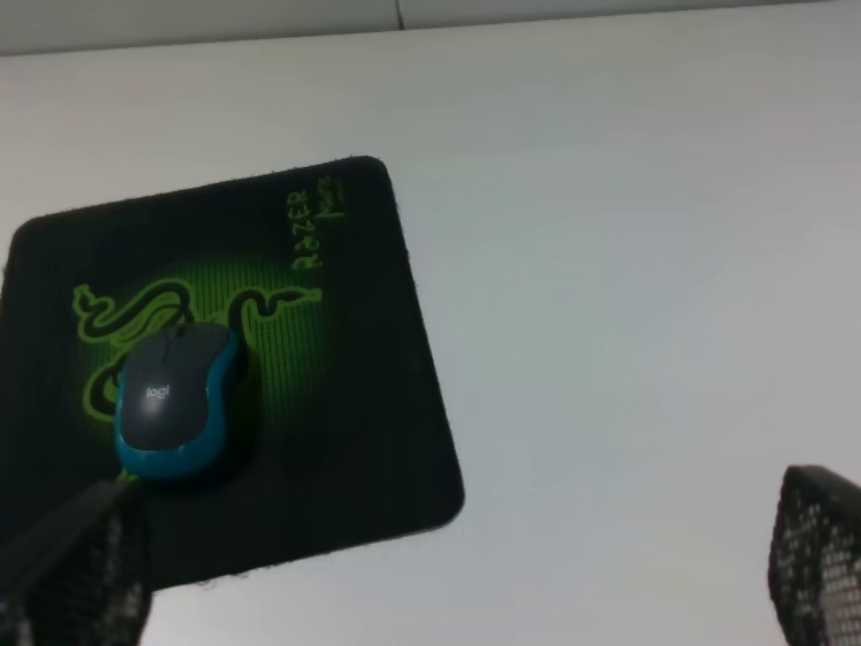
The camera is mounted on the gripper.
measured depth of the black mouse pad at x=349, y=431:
42 cm
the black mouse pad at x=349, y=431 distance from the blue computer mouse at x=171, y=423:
9 cm
